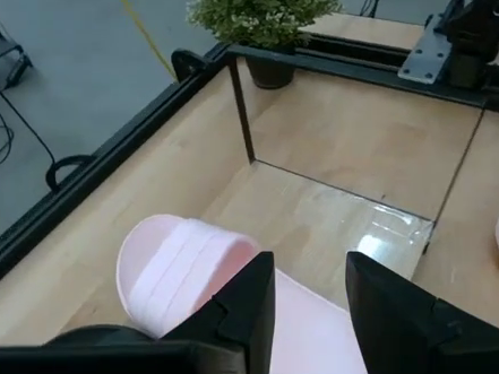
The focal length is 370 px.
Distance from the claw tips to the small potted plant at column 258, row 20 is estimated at 0.393 metres.
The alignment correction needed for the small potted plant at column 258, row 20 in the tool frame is 0.032 metres left and 0.108 metres up.
